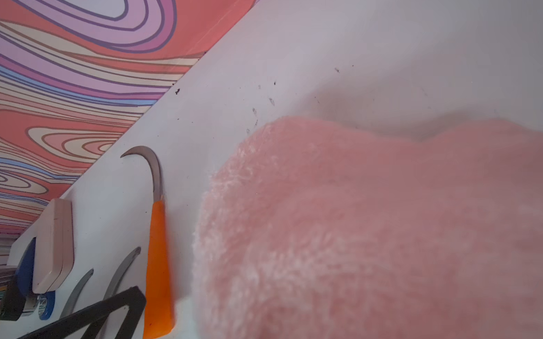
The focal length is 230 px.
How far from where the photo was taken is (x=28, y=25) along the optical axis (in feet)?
1.067

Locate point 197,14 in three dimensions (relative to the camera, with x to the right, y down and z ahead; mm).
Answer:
(-111, -219, 358)

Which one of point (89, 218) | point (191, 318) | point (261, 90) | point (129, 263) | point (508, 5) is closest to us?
point (508, 5)

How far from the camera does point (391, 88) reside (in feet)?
0.619

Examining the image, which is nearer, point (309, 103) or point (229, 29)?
point (309, 103)

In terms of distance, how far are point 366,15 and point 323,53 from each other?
0.050 meters

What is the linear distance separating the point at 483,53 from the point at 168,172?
13.80 inches

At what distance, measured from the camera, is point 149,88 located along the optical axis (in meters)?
0.434

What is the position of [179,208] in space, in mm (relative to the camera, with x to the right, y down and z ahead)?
(-115, 46, 295)

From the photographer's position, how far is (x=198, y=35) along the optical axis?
38.2 centimetres

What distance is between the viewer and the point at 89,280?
0.368 meters

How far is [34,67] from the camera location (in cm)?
36.7

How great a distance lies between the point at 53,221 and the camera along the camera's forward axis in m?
0.442

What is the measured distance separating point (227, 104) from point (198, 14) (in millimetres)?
161

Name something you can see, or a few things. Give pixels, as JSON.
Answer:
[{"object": "rag", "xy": [388, 253]}]

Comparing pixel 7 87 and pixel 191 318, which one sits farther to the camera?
pixel 7 87

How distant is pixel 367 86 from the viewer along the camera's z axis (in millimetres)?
201

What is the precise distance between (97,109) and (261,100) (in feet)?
1.176
